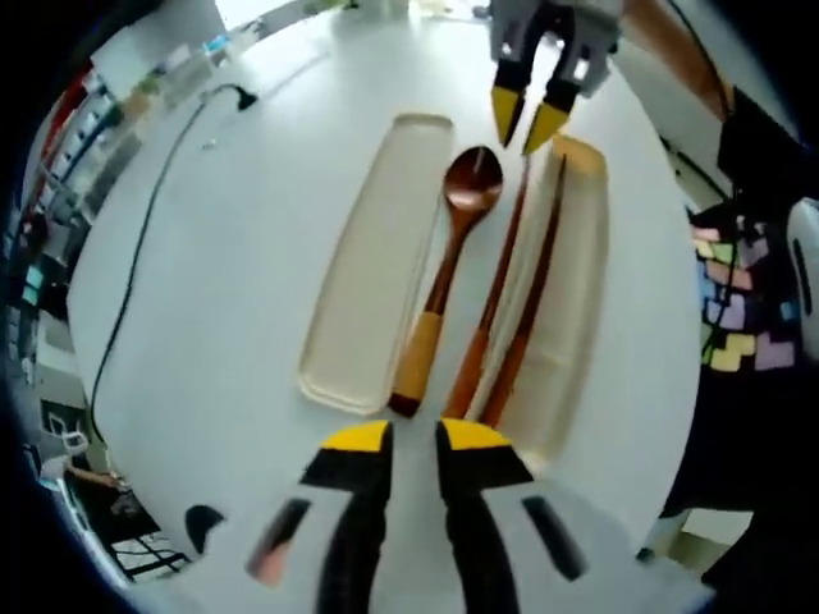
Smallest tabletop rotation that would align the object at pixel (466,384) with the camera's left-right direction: 68 deg
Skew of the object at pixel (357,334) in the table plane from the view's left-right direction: 77 deg
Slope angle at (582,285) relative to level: 0 deg
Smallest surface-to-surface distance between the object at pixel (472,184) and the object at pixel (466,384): 11 mm
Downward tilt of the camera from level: 72 deg
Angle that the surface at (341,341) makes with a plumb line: 90 deg
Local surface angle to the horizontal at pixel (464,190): 11 deg
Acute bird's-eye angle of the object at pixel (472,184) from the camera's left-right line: 67 deg
